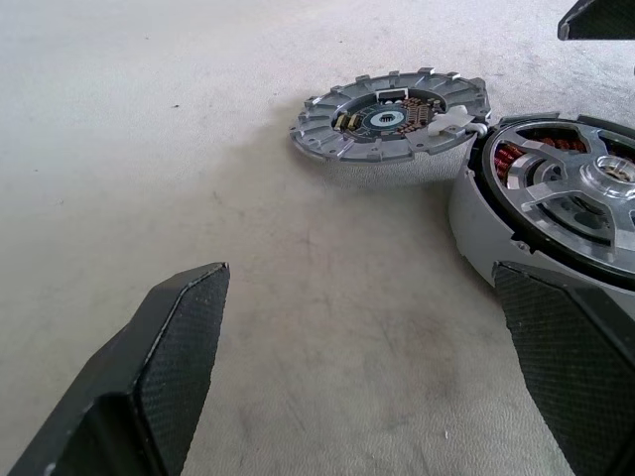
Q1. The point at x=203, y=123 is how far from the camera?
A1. 208 mm.

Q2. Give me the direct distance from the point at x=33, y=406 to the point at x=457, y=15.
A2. 325 mm.

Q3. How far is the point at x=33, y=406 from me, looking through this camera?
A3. 112 mm.

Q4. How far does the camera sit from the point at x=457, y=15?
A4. 279 mm.

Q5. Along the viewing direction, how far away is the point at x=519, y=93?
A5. 207 mm.

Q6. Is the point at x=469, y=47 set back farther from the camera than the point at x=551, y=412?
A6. Yes.

